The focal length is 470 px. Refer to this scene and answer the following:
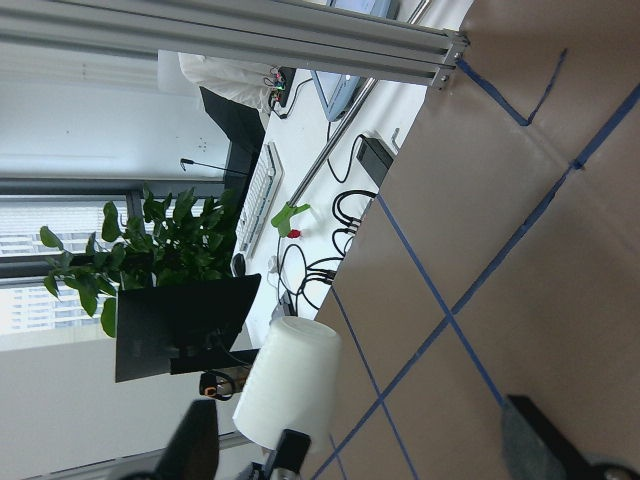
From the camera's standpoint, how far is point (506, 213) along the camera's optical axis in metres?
0.52

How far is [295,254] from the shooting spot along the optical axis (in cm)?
126.5

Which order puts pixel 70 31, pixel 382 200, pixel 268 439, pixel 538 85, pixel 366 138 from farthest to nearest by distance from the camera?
pixel 366 138
pixel 382 200
pixel 538 85
pixel 70 31
pixel 268 439

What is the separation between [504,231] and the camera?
52.4 centimetres

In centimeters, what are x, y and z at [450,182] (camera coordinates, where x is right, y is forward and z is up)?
(16.5, 59.7, 7.4)

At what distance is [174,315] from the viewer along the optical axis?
1090 millimetres

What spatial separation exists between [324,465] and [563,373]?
66.4 cm

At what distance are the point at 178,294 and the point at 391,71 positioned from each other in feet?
2.30

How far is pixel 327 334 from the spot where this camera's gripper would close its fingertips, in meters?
0.23

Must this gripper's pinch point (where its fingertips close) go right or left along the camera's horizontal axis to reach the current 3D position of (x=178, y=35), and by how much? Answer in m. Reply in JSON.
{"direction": "left", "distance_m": 0.147}

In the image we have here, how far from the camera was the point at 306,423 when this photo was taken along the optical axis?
1.116 feet

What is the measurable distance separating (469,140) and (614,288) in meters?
0.24

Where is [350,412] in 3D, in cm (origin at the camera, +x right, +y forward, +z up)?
(5.3, 86.9, -32.2)

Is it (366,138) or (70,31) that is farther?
(366,138)

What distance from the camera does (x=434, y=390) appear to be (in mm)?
646

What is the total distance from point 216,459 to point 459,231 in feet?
1.62

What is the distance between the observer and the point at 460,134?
577 millimetres

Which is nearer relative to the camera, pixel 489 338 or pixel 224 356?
pixel 489 338

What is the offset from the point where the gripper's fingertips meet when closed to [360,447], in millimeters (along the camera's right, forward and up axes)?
(58, 682, -318)

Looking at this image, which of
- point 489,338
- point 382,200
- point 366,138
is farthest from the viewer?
point 366,138

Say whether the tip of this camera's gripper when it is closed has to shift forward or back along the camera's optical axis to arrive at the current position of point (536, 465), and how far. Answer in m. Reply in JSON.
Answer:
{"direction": "back", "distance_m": 0.040}

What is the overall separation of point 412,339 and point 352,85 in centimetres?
49.4

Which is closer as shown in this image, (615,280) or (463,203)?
(615,280)

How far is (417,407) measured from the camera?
684 millimetres

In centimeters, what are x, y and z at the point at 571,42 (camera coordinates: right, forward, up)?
(23.7, 44.0, 18.8)

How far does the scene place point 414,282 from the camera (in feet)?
2.21

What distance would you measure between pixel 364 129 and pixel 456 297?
0.44 m
